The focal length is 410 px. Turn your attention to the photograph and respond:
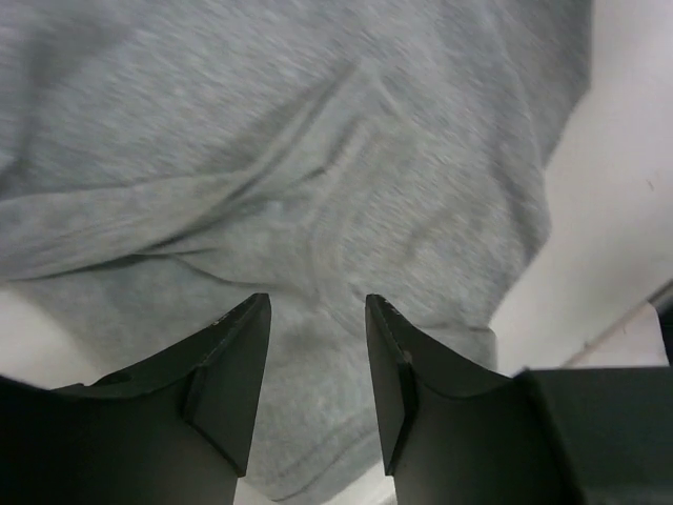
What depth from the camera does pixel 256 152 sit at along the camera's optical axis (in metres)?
0.18

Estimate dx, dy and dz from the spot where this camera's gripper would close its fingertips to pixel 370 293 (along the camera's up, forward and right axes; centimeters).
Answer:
(-0.1, 5.6, 2.6)

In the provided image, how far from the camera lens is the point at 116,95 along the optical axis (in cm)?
15.2

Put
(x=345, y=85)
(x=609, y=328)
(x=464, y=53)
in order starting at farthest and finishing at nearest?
(x=609, y=328) > (x=464, y=53) > (x=345, y=85)

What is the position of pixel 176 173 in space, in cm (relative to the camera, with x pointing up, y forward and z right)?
(3.4, 16.2, -6.1)

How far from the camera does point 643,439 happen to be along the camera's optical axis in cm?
3.0

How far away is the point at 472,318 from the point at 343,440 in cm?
9.7

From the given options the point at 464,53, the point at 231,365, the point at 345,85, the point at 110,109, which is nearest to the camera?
the point at 231,365

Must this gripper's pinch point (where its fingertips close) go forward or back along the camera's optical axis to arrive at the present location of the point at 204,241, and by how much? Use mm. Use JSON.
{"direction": "forward", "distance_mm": 22}

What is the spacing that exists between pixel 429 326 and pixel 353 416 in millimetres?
61

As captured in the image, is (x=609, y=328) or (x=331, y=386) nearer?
(x=331, y=386)

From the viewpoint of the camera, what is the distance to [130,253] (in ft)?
0.52

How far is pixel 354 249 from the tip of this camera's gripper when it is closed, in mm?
58

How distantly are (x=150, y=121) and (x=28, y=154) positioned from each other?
4.3 cm

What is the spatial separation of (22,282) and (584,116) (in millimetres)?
309

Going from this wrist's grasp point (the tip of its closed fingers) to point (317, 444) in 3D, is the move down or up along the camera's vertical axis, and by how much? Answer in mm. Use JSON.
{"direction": "down", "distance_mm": 74}

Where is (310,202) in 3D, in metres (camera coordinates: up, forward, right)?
(0.026, 0.189, -0.008)

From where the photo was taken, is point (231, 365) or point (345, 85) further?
point (345, 85)

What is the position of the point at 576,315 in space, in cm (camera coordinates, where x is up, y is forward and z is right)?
(-3.7, 26.4, 16.1)

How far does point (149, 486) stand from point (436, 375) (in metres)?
0.05

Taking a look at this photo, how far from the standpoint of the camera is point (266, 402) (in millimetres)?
188

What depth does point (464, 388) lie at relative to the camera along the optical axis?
0.06m

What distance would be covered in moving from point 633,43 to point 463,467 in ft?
1.08

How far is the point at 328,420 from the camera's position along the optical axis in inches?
7.91

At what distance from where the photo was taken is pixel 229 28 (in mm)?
169

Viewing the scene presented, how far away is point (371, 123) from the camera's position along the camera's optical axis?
0.20 metres

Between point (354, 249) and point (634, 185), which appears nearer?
point (354, 249)
